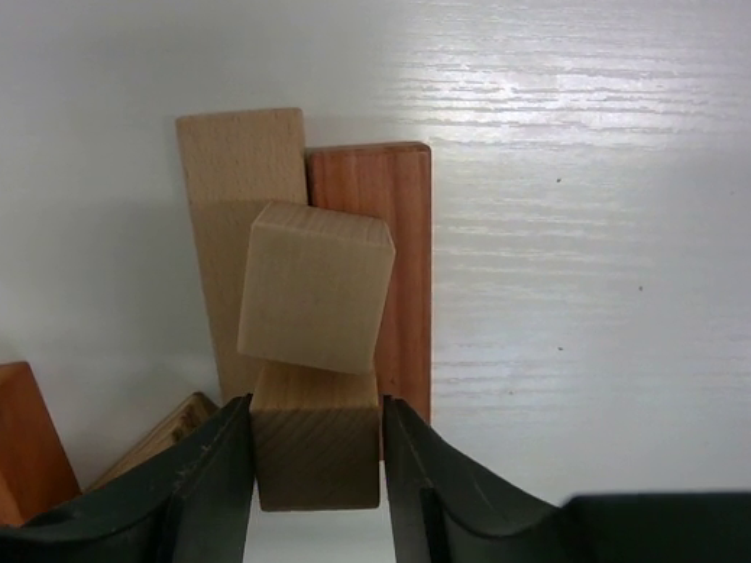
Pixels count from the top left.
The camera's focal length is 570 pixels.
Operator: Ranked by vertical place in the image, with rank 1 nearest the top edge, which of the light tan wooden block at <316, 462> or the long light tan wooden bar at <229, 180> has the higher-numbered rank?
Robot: the light tan wooden block
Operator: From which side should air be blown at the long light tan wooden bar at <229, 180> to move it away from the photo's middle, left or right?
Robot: right
